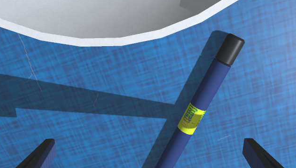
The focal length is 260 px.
(1) What's the distance from my viewpoint to the pen at (192, 117)? Report lengths in centimeters. Digits only.
Solution: 14
(2) in the picture how much farther away the spot at pixel (286, 167) is than the spot at pixel (196, 35)
Report lengths in centimeters. Digits only.
Solution: 2
(3) How much is the distance from the pen at (192, 117) to the spot at pixel (74, 136)? Report lengths in centimeters. Digits only.
Solution: 7
(4) Check whether the distance from the camera to the spot at pixel (115, 130) exceeds 30 cm. Answer yes or no.
Solution: No.
(5) Please report the distance between the lens and the spot at pixel (100, 68). Report lengths in centimeters. Digits only.
Solution: 14
(6) Tell me how far it is between the spot at pixel (64, 49) and the spot at pixel (286, 167). Report lengths in centimeters. Digits only.
Solution: 15
(7) the depth at the spot at pixel (64, 49)? Report lengths in centimeters. Digits only.
Solution: 14
(8) What depth would a depth sensor at the camera report for the spot at pixel (74, 136)? Report lengths in centimeters. Digits only.
Solution: 15
